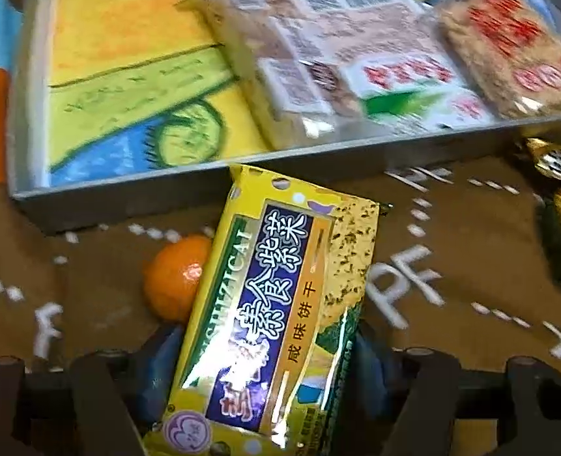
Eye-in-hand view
Q1. Please report the distance between the lens and the surface at (530,390).
[1] 0.021 metres
[2] 0.041 metres
[3] 0.082 metres
[4] 0.011 metres
A1. [3] 0.082 metres

Q2. From where this photo was taken, how far away is the surface at (75,270)?
[1] 0.344 metres
[2] 0.093 metres
[3] 0.179 metres
A2. [3] 0.179 metres

Q3. Tell me which of the surface at (228,48) and the surface at (293,303) sits nearer to the lens.
[1] the surface at (228,48)
[2] the surface at (293,303)
A3. [2] the surface at (293,303)

Q4. I'd like to know the distance between the surface at (222,10) and the surface at (75,270).
[1] 0.149 metres
[2] 0.321 metres
[3] 0.218 metres
A4. [1] 0.149 metres

Q5. Compared with the surface at (426,436), is the surface at (182,204) farther from the camera?
[1] Yes
[2] No
A5. [1] Yes

Q6. Along the viewing direction, how far away is the surface at (222,10)?
[1] 0.231 metres
[2] 0.155 metres
A6. [1] 0.231 metres

